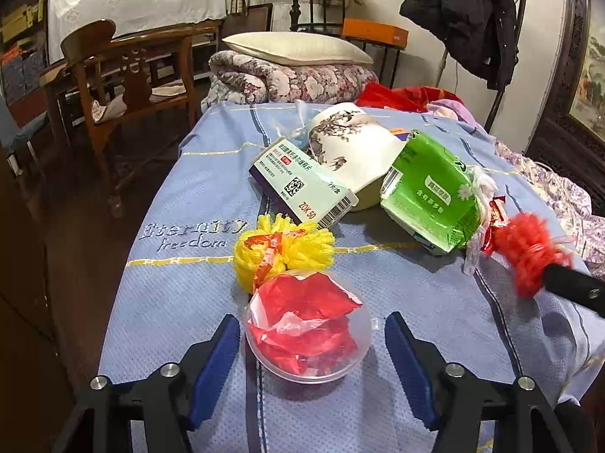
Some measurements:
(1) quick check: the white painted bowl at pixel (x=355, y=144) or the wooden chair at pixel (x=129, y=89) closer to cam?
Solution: Closer: the white painted bowl
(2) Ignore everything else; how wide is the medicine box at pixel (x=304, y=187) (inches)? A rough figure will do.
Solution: roughly 2 in
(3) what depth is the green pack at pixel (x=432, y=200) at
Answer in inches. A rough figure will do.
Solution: Close to 7 in.
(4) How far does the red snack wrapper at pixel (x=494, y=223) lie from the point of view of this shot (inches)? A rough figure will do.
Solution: I'd estimate 7 in.
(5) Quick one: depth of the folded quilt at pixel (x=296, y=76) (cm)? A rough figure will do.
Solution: Maybe 83 cm.
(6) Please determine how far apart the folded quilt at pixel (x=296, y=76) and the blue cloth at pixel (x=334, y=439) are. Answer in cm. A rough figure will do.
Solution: Best guess: 105 cm.
